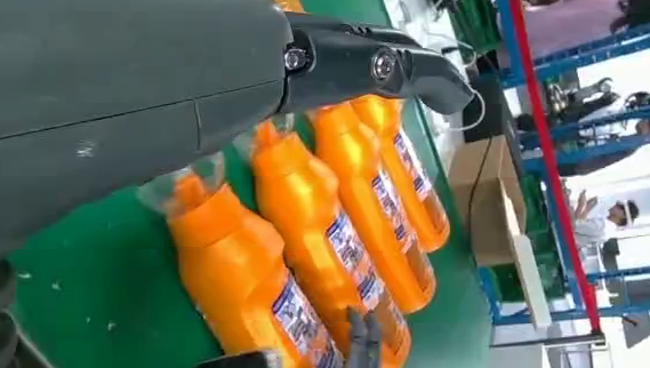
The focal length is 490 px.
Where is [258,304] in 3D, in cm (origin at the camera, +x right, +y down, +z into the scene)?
(-4.7, 8.7, 35.2)

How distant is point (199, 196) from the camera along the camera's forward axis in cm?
33.6

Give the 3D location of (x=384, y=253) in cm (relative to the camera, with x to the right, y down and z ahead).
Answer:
(6.6, 7.7, 53.8)

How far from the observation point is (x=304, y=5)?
2.001 feet

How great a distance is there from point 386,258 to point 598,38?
2.110 metres

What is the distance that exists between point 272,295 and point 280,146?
12.9 centimetres

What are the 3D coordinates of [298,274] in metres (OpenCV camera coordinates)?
(-0.023, 0.082, 0.436)

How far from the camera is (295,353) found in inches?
14.52

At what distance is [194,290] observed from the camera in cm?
35.2

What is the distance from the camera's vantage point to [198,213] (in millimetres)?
335

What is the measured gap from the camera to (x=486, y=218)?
0.952 meters

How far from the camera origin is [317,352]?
39.2cm

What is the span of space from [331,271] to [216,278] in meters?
0.122

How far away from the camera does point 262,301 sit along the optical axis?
0.353 meters

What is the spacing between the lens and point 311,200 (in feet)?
1.384
